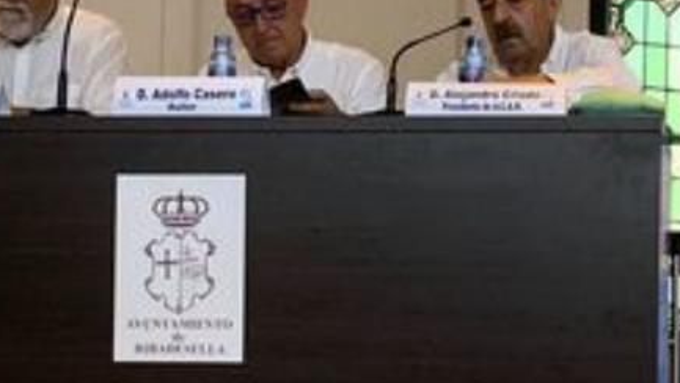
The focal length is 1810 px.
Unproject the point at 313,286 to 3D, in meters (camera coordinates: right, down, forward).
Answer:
(-0.04, 0.14, 2.66)

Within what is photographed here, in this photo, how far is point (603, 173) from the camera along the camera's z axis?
8.51 ft

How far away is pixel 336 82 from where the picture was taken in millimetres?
3916

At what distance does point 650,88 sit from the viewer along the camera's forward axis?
5544 millimetres

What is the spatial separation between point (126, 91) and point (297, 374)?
1.65 ft

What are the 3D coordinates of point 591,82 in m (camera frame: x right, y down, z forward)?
(0.50, -0.22, 3.59)

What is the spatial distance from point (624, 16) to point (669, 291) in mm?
2770

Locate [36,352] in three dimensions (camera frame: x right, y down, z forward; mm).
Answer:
(-449, 238, 2712)

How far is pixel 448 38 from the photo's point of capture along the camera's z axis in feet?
17.5

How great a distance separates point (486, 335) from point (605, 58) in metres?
1.45

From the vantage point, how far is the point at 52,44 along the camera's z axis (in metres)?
3.78

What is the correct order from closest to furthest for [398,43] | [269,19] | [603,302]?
[603,302], [269,19], [398,43]

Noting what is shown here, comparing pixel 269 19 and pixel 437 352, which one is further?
pixel 269 19

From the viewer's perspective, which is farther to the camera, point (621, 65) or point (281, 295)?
point (621, 65)

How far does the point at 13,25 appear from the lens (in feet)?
12.1

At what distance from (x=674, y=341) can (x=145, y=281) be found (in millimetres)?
870

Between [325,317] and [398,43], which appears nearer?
[325,317]

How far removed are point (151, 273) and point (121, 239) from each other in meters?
0.07

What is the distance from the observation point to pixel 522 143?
2625mm

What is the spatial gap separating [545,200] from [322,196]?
327mm

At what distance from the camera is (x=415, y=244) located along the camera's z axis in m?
2.65

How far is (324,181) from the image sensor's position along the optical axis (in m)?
2.67

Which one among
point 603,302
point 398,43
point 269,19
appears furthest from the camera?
point 398,43
